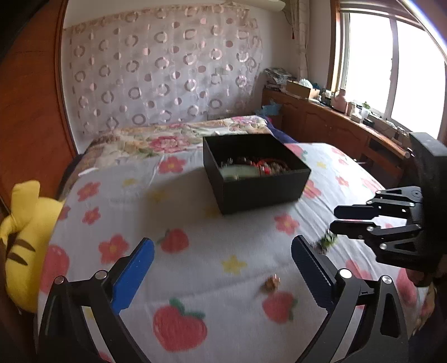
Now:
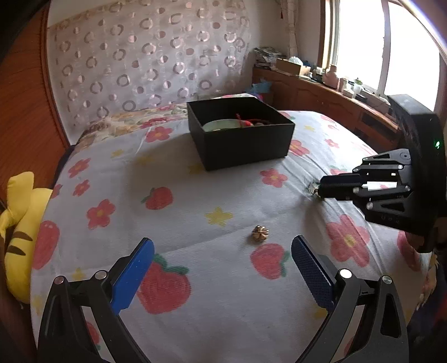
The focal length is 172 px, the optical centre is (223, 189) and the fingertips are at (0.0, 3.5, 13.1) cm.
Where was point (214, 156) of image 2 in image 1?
[230, 201]
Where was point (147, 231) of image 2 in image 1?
[163, 274]
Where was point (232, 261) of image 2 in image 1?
[246, 308]
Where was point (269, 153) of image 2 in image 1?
[284, 197]
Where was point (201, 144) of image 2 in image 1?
[218, 190]
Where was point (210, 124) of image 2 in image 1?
[228, 170]
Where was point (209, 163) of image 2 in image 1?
[225, 208]
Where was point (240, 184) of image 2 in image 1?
[254, 230]
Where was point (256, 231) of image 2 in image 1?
[269, 281]
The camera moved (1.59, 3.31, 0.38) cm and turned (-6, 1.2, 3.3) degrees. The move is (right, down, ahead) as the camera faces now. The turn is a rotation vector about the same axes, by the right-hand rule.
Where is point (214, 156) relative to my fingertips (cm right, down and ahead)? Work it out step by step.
Same point in image 1: (230, 201)
Lens distortion: small
With the camera's turn undone = (230, 201) rotated by (6, -1.2, -3.3) degrees = (227, 183)
Disparity in y = 183 - 156 = 27 px
Pixels from centre = 183 - 189 = -6 px
Depth = (focal length × move down - pixels from centre × move ahead) / disparity = (172 × 3.31 - (-6) × 0.38) / 27 = (569.32 - (-2.28)) / 27 = 571.6 / 27 = 21.2 cm
Right of the camera = (x - centre x) × depth / focal length = (214 - 223) × 21.2 / 172 = -1.1 cm
Down from the camera = (y - centre y) × depth / focal length = (156 - 189) × 21.2 / 172 = -4.1 cm
Offset = (right, down, depth) - fingertips = (-1.1, -4.1, 21.2) - (0.0, 3.5, 13.1) = (-1.1, -7.6, 8.1) cm
Between the fingers? no
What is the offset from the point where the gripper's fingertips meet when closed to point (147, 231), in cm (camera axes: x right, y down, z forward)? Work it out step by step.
Same point in image 1: (163, 274)
Lens distortion: too large to triangulate
Depth by eye ≈ 15.6 cm
Right of the camera ≈ -7.5 cm
Down from the camera ≈ 4.1 cm
Offset = (right, down, depth) - fingertips = (-7.5, 4.1, 15.6) - (0.0, 3.5, 13.1) = (-7.5, 0.6, 2.5) cm
Between the fingers? no
